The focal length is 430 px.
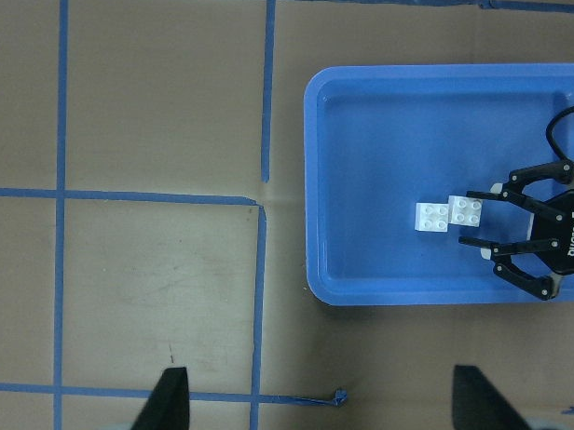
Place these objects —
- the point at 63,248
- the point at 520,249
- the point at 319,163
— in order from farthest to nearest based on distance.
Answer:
1. the point at 63,248
2. the point at 319,163
3. the point at 520,249

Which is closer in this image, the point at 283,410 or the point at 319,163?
the point at 319,163

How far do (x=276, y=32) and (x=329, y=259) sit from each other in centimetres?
27.3

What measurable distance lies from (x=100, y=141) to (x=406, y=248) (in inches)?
15.14

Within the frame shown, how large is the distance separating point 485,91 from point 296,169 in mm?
237

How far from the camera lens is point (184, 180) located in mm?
512

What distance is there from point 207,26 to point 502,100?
354 mm

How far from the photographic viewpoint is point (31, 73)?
1.667 feet

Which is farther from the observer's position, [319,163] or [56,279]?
[56,279]

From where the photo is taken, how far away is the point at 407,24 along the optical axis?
49.7 centimetres

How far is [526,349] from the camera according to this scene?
51.6 centimetres

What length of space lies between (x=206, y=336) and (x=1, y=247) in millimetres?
269

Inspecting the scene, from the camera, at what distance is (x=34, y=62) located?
1.664 ft

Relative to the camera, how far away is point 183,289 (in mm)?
520

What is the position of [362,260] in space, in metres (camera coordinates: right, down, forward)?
(0.090, 0.054, 0.512)

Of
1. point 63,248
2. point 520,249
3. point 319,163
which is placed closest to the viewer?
point 520,249

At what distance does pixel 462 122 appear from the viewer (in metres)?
0.500

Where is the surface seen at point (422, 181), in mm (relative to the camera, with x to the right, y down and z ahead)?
(159, -40, 506)

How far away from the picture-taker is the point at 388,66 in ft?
1.533

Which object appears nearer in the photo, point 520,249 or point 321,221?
point 520,249

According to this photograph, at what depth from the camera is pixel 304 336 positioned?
0.520 m

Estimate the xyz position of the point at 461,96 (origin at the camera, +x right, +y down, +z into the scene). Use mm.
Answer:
(203, -138, 498)

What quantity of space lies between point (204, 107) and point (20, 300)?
0.323 m
